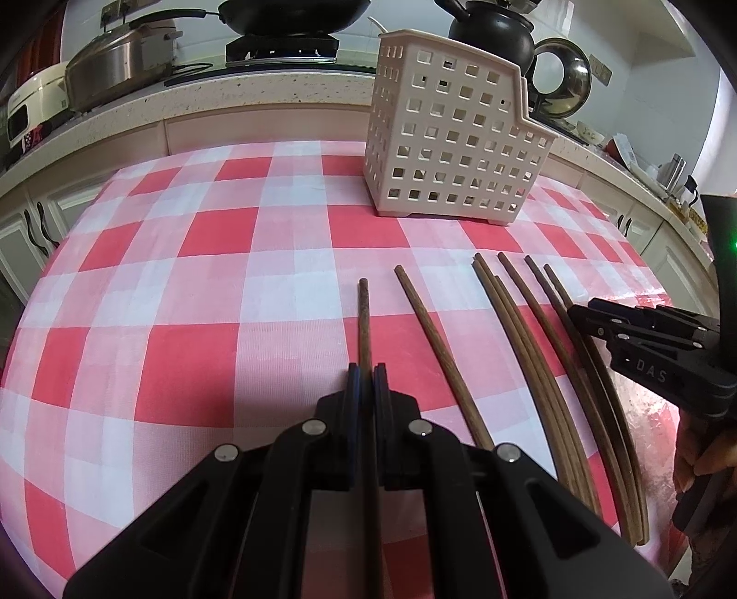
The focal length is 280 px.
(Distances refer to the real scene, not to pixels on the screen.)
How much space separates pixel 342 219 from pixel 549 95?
0.863 metres

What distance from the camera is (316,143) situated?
12.49 inches

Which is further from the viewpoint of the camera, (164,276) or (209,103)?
(209,103)

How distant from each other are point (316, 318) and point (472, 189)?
164 millimetres

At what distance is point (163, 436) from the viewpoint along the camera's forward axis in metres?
0.096

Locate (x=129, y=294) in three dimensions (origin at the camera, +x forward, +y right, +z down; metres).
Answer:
(0.139, -0.157, -0.006)

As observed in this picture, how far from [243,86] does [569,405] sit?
422mm

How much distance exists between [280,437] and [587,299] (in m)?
0.264

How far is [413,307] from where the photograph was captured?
16.5 cm

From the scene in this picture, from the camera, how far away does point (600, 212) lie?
0.389 metres

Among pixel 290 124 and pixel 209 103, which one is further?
pixel 290 124

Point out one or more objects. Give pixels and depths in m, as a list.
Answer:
- table (194, 295): 0.148 m
- basket (453, 138): 0.174 m

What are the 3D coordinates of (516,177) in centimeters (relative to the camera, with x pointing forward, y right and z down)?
(20.3, 12.8, -10.9)

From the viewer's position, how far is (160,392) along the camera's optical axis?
0.108 metres

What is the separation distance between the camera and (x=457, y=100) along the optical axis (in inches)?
5.82

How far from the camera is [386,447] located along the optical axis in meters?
0.074

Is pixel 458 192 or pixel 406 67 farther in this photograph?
pixel 458 192

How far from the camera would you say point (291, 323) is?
0.147 meters
